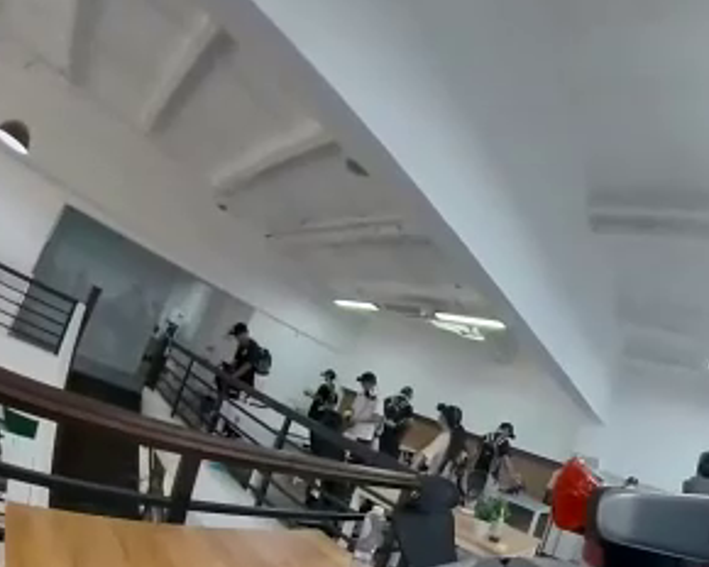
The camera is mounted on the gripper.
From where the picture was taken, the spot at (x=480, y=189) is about 160 cm away.
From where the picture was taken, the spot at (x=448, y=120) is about 146 cm away.
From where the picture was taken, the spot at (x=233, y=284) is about 602 cm away.
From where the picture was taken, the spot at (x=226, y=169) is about 517 cm away.
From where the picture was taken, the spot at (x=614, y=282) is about 285 cm away.
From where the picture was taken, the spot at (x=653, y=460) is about 271 cm away.
